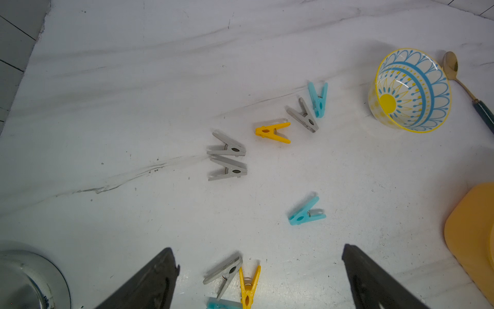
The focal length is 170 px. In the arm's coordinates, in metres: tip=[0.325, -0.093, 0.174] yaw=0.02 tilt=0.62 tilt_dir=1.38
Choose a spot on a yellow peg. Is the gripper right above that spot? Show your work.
Yellow peg: at (247, 290)
Spot straight below the gripper: (237, 207)
Offset right in the picture: about 0.013 m
Offset up in the picture: about -0.100 m
Picture right, in the arm's axes = (cos(yaw), sin(yaw)) = (cos(0.02), sin(0.02)) = (1.000, 0.020)
Picture up, in the arm's axes = (-sin(yaw), cos(yaw)) = (-0.020, 1.000)
Move = offset right * picture right + offset up * picture up = 0.013 * (1.000, 0.020) + (-0.100) * (-0.020, 1.000) = (0.015, -0.100) m
Goal = tip + move = (0.325, -0.093) + (0.015, -0.100) = (0.340, -0.193) m
Distance to move = sqrt(0.015^2 + (-0.100)^2) = 0.101 m
Lined up (within 0.02 m)? 0.101 >= 0.02, so no
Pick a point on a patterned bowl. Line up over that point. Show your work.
Patterned bowl: at (409, 91)
Spot straight below the gripper: (237, 207)
Offset right in the picture: about 0.287 m
Offset up in the picture: about 0.173 m
Picture right, in the arm's axes = (cos(yaw), sin(yaw)) = (cos(0.02), sin(0.02)) = (1.000, 0.020)
Picture up, in the arm's axes = (-sin(yaw), cos(yaw)) = (-0.020, 1.000)
Move = offset right * picture right + offset up * picture up = 0.287 * (1.000, 0.020) + 0.173 * (-0.020, 1.000) = (0.284, 0.179) m
Goal = tip + move = (0.325, -0.093) + (0.284, 0.179) = (0.609, 0.086) m
Distance to move = sqrt(0.284^2 + 0.179^2) = 0.336 m
Lined up already (within 0.02 m)? 0.336 >= 0.02, so no
